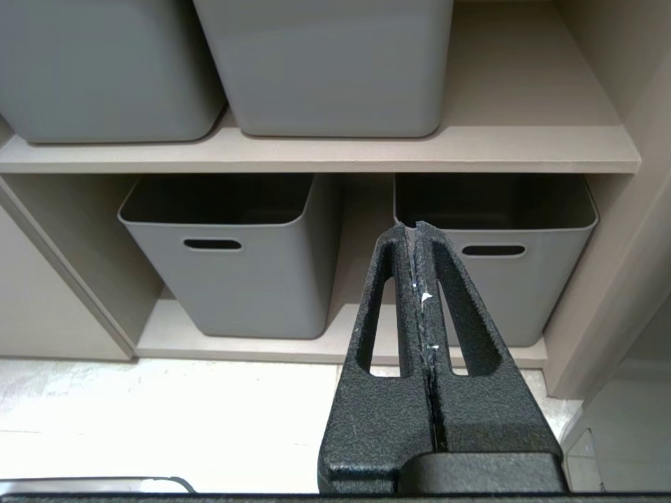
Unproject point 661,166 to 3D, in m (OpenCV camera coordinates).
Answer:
(0.314, -0.082, 0.408)

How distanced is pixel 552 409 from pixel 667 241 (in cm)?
39.7

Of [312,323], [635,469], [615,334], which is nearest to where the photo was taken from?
[635,469]

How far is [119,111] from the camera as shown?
0.50 meters

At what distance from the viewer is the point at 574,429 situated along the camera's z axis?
604 mm

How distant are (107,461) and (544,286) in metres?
0.73

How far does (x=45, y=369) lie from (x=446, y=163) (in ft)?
2.72

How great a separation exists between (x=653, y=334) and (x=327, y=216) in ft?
1.65

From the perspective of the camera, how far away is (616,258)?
0.50 m

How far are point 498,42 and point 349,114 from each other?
33.3 centimetres

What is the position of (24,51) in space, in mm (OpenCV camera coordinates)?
(-298, -193, 458)

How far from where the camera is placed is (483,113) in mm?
524

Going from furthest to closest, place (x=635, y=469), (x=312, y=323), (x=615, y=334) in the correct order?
1. (x=312, y=323)
2. (x=615, y=334)
3. (x=635, y=469)

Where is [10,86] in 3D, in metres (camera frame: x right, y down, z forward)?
(-0.334, -0.170, 0.493)

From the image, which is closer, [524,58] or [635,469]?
[635,469]

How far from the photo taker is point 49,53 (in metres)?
0.46

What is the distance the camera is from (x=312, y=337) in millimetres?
812

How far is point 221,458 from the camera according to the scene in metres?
0.73

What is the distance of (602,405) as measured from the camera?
522 mm

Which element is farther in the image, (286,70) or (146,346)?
(146,346)

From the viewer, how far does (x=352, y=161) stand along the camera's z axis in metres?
0.49

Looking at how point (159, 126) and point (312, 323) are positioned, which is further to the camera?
point (312, 323)

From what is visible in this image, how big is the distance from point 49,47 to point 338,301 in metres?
0.58
